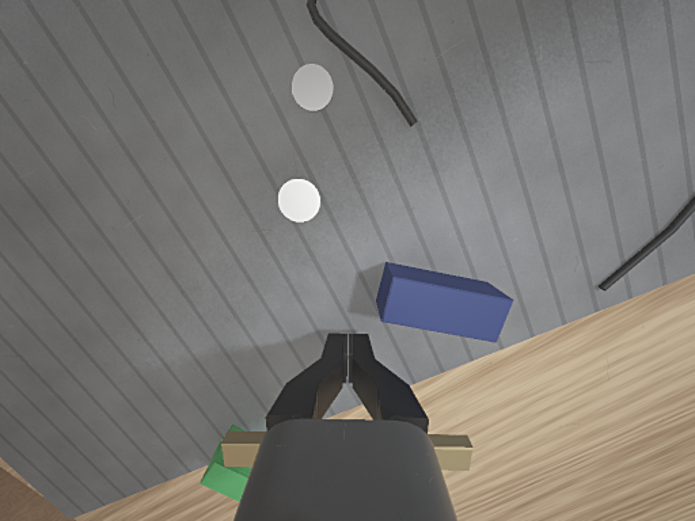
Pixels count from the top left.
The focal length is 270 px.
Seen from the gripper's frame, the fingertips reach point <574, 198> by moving 12.7 cm to the right, 8.8 cm up and 1.1 cm forward.
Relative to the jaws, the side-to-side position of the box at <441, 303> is 4.8 cm to the right.
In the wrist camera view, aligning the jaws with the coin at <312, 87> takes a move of 1.8 cm to the left and 14.2 cm up.
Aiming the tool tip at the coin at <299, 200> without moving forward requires 2.7 cm to the left and 8.8 cm up.
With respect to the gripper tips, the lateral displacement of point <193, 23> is 7.4 cm to the left.
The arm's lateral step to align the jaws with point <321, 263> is 1.6 cm to the left.
